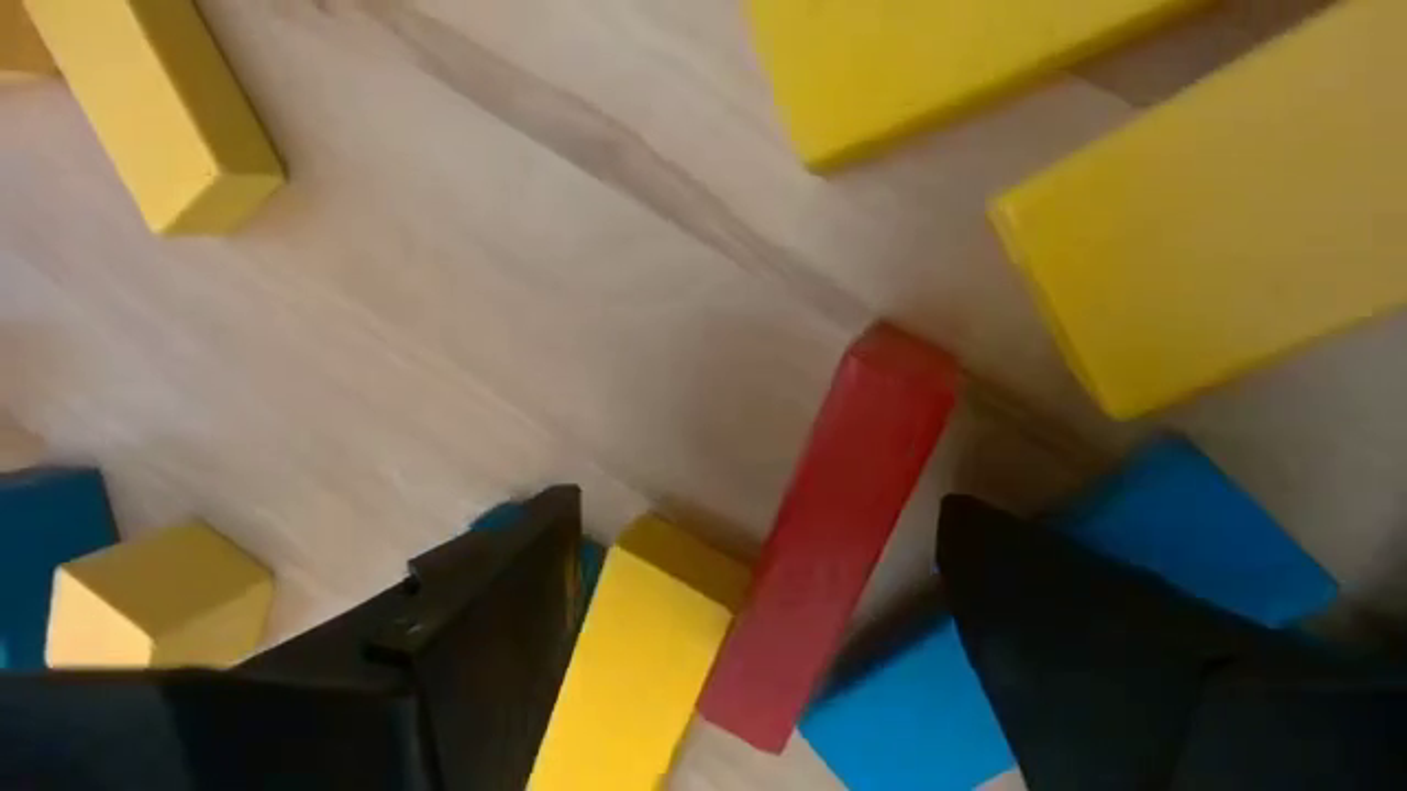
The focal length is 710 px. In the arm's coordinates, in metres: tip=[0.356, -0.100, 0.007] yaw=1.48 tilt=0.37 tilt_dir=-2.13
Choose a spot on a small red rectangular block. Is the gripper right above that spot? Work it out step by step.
Small red rectangular block: pixel (836, 528)
Where the gripper would land: (774, 526)
Error right in the picture ≈ 0.011 m
Error up in the picture ≈ 0.005 m
Picture right, in the arm's axes = (cos(yaw), sin(yaw)) = (cos(1.48), sin(1.48)) = (0.091, 0.996)
Picture up, in the arm's axes = (-sin(yaw), cos(yaw)) = (-0.996, 0.091)
Move = error right × picture right + error up × picture up = 0.011 × (0.091, 0.996) + 0.005 × (-0.996, 0.091) = (-0.004, 0.011) m
Goal = tip + move = (0.356, -0.100) + (-0.004, 0.011) = (0.352, -0.089) m
Length of the move = √((-0.004)² + 0.011²) = 0.012 m
Lined up (within 0.02 m)? 0.012 < 0.02, so yes
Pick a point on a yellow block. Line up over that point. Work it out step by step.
Yellow block: pixel (627, 658)
Where the gripper would land: (774, 526)
Error right in the picture ≈ -0.027 m
Error up in the picture ≈ -0.028 m
Picture right, in the arm's axes = (cos(yaw), sin(yaw)) = (cos(1.48), sin(1.48)) = (0.091, 0.996)
Picture up, in the arm's axes = (-sin(yaw), cos(yaw)) = (-0.996, 0.091)
Move = error right × picture right + error up × picture up = -0.027 × (0.091, 0.996) + (-0.028) × (-0.996, 0.091) = (0.025, -0.029) m
Goal = tip + move = (0.356, -0.100) + (0.025, -0.029) = (0.381, -0.129) m
Length of the move = √(0.025² + (-0.029)²) = 0.038 m
Already lined up (within 0.02 m)? 0.038 ≥ 0.02, so no
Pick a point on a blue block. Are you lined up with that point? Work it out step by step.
Blue block: pixel (1144, 548)
Where the gripper would land: (774, 526)
Error right in the picture ≈ 0.050 m
Error up in the picture ≈ 0.003 m
Picture right, in the arm's axes = (cos(yaw), sin(yaw)) = (cos(1.48), sin(1.48)) = (0.091, 0.996)
Picture up, in the arm's axes = (-sin(yaw), cos(yaw)) = (-0.996, 0.091)
Move = error right × picture right + error up × picture up = 0.050 × (0.091, 0.996) + 0.003 × (-0.996, 0.091) = (0.002, 0.050) m
Goal = tip + move = (0.356, -0.100) + (0.002, 0.050) = (0.358, -0.050) m
Length of the move = √(0.002² + 0.050²) = 0.050 m
Lined up (within 0.02 m)? 0.050 ≥ 0.02, so no
